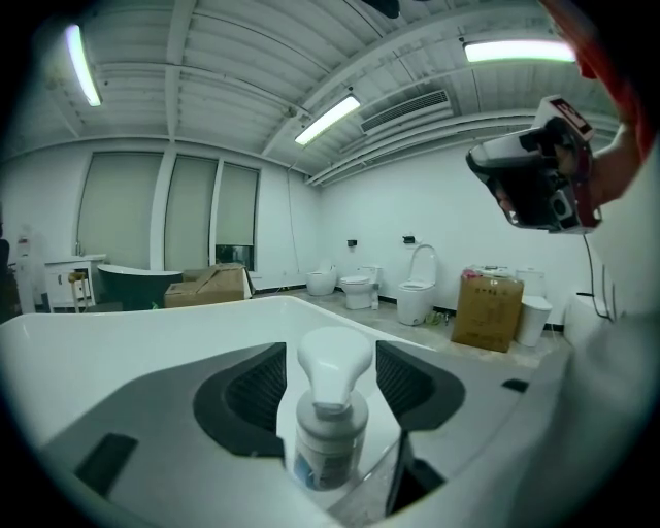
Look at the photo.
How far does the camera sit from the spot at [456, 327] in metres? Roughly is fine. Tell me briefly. 1.2 m.
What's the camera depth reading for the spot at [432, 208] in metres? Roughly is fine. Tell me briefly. About 2.0 m from the camera.
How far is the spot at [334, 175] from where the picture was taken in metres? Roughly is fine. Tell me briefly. About 3.3 m from the camera.
